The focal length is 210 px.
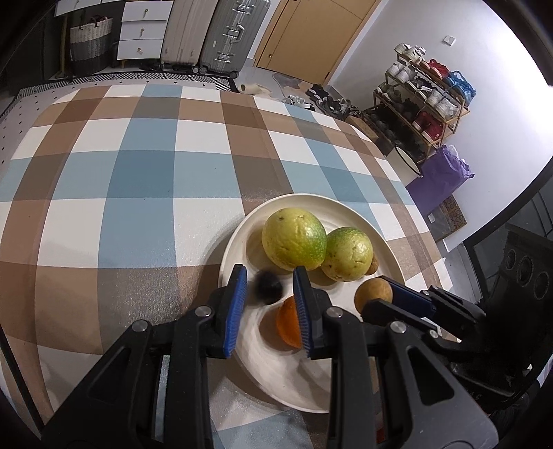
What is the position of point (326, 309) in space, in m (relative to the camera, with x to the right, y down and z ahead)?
(0.024, 0.040, 0.082)

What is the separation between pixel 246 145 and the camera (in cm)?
26.6

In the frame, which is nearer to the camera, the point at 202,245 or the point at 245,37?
the point at 202,245

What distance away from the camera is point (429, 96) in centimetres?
99.7

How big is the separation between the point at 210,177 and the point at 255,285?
119mm

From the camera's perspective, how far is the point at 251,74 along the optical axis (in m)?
1.71

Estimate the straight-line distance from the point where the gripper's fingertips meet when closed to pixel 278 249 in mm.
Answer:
27

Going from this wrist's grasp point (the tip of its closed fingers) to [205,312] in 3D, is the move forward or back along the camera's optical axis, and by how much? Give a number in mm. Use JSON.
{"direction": "back", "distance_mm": 52}

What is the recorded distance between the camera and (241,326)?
0.14 m

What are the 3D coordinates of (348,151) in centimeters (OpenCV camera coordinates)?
(15.2, -12.7, 38.1)

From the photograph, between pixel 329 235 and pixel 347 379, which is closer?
pixel 347 379

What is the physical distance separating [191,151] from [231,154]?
0.05m

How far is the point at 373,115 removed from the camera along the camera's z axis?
1.51 meters

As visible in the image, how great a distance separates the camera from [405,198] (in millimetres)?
385

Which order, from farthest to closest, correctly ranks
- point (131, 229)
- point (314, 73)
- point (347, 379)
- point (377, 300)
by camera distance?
1. point (314, 73)
2. point (131, 229)
3. point (377, 300)
4. point (347, 379)

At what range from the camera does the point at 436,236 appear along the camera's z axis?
47.79 inches

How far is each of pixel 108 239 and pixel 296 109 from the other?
40.0 cm

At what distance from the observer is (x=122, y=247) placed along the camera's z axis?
139 millimetres

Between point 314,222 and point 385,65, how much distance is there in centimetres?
241.1

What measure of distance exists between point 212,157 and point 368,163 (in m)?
0.31

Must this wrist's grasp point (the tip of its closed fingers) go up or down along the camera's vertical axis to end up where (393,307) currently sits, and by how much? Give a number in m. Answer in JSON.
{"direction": "down", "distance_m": 0.022}

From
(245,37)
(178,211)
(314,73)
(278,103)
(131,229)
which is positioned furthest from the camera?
(314,73)

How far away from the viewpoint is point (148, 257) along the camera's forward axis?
0.14 metres

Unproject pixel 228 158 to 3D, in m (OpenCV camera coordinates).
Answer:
(-0.049, -0.068, 0.239)

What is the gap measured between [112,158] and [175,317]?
0.17 metres

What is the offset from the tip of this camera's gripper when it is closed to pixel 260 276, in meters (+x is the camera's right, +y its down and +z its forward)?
(-0.008, 0.012, 0.030)

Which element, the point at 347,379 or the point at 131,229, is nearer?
the point at 347,379
